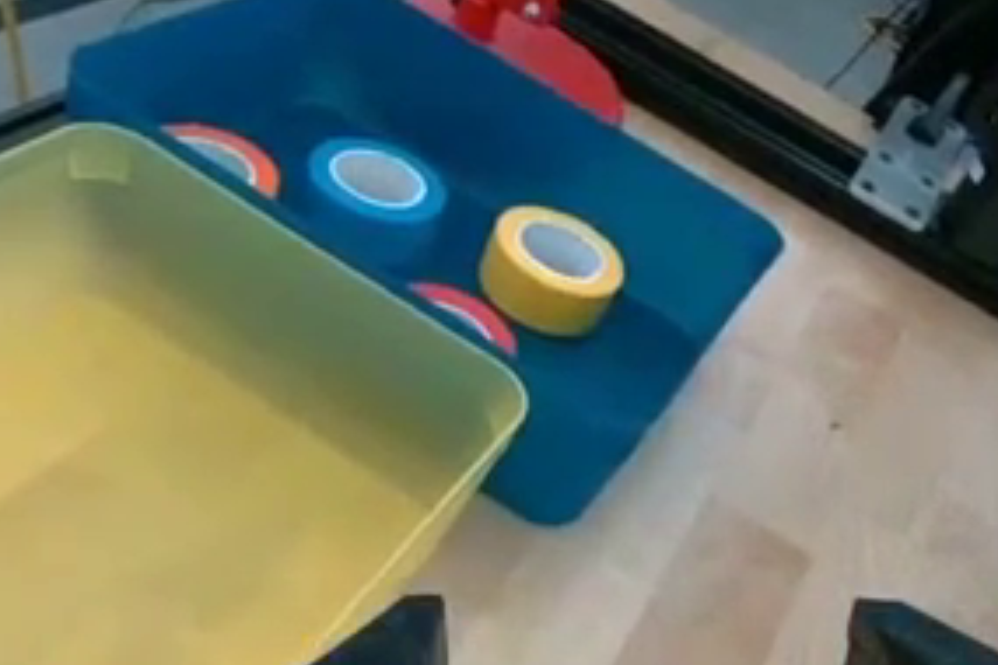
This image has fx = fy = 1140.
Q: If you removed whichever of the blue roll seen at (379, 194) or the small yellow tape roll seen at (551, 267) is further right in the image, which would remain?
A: the blue roll
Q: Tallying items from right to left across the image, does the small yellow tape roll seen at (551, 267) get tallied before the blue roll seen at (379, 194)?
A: yes
